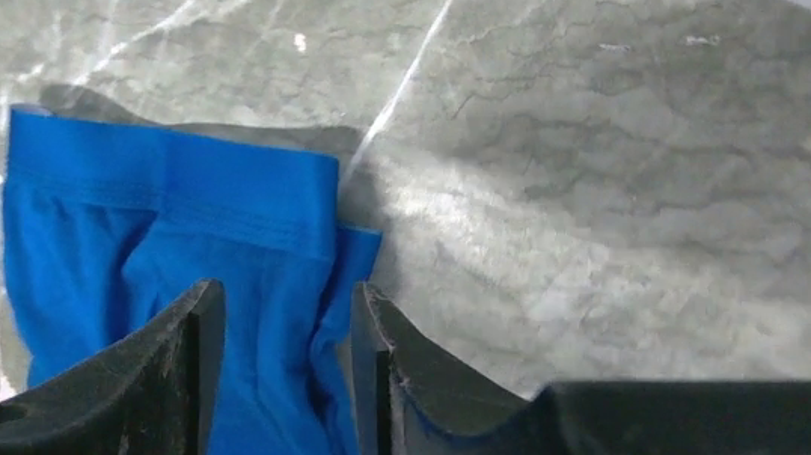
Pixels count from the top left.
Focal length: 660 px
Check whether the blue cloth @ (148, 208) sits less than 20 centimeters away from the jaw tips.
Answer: yep
